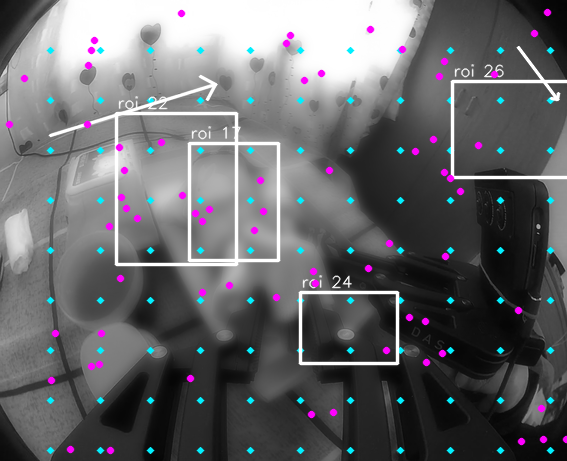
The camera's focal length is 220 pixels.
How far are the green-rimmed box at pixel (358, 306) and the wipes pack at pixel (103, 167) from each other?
About 28.2 cm

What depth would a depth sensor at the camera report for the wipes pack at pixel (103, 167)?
About 14.1 cm

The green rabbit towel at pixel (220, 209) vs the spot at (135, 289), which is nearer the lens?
The spot at (135, 289)

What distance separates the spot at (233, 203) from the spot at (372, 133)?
About 90.6 cm

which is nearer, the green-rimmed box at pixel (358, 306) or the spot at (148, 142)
The green-rimmed box at pixel (358, 306)

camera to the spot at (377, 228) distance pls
About 30.0 cm

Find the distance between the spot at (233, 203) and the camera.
About 18.6 cm

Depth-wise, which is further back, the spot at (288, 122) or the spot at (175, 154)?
The spot at (288, 122)

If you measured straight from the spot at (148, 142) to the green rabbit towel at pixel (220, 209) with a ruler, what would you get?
About 23.2 cm

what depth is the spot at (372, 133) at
About 83.8 cm

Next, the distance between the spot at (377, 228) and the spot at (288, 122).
About 62.9 cm

